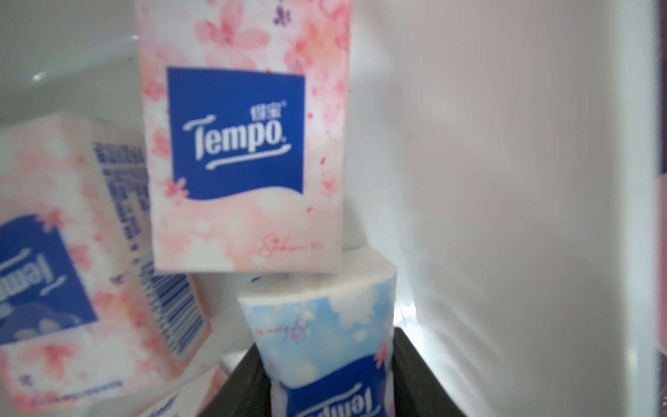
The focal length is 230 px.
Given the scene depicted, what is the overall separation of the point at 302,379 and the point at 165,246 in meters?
0.051

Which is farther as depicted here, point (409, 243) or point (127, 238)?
point (409, 243)

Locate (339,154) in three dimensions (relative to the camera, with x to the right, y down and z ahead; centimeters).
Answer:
(0.2, -1.3, 6.1)

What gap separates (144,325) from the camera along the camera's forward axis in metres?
0.066

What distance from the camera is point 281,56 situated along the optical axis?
0.056m

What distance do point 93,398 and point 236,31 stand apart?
103mm

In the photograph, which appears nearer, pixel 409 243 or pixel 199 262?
pixel 199 262

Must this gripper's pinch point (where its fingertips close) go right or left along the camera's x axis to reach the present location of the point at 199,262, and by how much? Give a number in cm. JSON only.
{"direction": "left", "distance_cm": 3.6}

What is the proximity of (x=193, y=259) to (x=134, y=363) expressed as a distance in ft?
0.111

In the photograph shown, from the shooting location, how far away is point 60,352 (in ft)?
0.210

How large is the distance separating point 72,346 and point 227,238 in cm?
5.2

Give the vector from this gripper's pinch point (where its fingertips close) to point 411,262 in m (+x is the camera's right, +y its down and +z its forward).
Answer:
(0.033, -0.029, 0.001)

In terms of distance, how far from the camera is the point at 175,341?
0.073m

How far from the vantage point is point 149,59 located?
55mm

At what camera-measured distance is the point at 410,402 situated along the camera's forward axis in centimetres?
6.5

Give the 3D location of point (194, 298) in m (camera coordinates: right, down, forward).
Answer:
(-0.050, 0.031, 0.085)

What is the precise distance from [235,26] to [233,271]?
5.7 cm

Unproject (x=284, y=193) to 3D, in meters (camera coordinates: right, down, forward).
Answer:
(-0.012, -0.003, 0.061)

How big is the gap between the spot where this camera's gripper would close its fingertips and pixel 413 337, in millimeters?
38

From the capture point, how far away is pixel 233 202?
60 millimetres

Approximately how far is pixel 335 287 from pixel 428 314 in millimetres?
58

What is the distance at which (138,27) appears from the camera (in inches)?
2.13

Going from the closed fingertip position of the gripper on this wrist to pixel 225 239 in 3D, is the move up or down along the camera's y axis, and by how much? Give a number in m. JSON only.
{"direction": "up", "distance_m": 0.042}

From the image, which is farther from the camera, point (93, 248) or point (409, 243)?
point (409, 243)

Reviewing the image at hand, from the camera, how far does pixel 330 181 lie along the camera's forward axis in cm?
6.2
